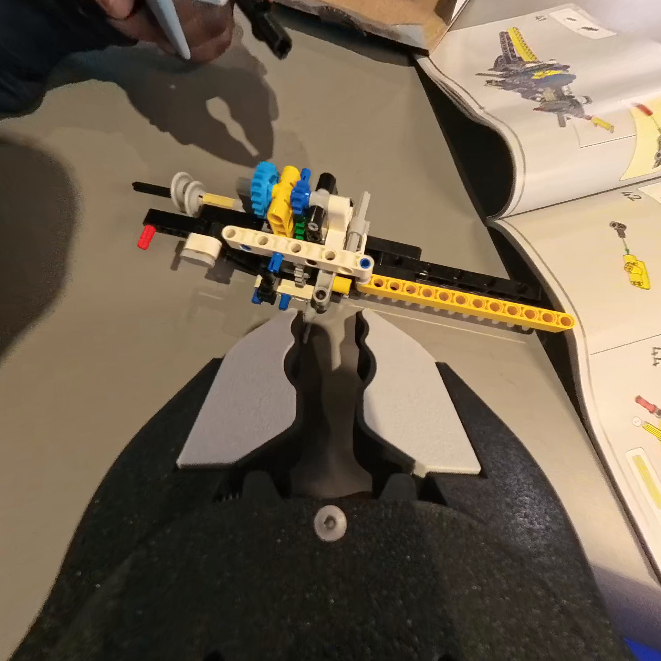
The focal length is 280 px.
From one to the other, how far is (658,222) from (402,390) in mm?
181

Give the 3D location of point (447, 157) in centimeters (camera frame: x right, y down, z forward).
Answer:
(7.7, -11.3, 18.2)

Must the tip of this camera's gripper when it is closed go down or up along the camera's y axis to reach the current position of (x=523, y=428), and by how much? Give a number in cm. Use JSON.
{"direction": "down", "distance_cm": 5.8}

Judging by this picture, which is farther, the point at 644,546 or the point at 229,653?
the point at 644,546

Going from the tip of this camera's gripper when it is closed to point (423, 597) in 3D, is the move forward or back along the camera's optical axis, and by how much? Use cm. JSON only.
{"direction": "back", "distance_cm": 10.3}

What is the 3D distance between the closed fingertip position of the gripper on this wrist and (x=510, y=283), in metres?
0.10

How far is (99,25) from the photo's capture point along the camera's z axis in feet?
0.60

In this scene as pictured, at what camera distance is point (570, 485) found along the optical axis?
133 mm

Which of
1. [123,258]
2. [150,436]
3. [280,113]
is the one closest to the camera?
[150,436]

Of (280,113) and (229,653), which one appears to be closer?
(229,653)

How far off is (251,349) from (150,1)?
0.509 feet

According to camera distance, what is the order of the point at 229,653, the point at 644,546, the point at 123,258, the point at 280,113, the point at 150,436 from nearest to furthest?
1. the point at 229,653
2. the point at 150,436
3. the point at 644,546
4. the point at 123,258
5. the point at 280,113

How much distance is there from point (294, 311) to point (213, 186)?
0.402 ft

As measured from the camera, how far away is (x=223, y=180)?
0.601ft

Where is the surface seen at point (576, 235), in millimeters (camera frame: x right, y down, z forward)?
(131, -51, 148)

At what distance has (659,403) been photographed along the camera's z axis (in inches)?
5.38

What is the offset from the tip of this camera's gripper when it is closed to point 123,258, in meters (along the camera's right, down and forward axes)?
(-0.127, -0.036, 0.026)

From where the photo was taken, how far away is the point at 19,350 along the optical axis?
6.21 inches

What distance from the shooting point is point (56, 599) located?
0.143 feet

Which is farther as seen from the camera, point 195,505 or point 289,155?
point 289,155

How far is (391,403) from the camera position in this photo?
3.11 inches

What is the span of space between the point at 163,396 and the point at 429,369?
13.7 cm

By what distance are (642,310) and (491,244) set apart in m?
0.08

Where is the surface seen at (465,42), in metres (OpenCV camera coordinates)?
(0.098, -0.209, 0.201)

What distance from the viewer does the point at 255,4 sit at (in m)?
0.09

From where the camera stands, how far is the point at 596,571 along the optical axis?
0.12m

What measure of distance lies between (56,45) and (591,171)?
34.4cm
